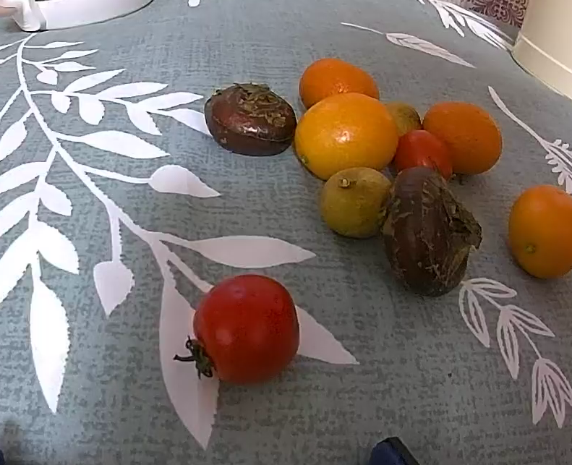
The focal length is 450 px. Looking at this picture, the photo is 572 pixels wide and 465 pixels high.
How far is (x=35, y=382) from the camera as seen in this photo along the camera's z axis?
0.349 ft

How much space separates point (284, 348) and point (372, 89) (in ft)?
0.483

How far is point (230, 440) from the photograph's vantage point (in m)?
0.105

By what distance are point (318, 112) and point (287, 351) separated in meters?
0.104

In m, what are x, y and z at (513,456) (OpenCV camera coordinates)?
(0.075, 0.062, 0.112)

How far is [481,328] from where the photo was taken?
0.145 m

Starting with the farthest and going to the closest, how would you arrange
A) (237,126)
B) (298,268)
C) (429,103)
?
(429,103), (237,126), (298,268)

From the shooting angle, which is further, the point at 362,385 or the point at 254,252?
the point at 254,252

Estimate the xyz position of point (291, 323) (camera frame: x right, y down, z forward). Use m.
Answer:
(0.002, 0.024, 0.116)

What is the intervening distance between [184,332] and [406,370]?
0.069 meters

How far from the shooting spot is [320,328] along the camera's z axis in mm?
136

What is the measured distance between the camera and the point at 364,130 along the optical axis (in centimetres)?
17.6

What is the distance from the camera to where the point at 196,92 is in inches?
9.24

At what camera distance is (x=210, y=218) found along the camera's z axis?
0.164 meters

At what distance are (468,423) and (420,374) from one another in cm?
2.2

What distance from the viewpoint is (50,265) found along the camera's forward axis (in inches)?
5.41

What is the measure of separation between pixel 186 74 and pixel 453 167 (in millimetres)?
156

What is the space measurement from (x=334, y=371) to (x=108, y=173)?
0.122m

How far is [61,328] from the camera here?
12.1 centimetres

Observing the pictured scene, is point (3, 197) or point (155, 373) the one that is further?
point (3, 197)

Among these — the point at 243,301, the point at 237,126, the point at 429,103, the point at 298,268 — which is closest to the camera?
the point at 243,301

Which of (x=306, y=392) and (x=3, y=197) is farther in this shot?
(x=3, y=197)

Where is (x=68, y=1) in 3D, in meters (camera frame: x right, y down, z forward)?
(-0.171, -0.213, 0.320)
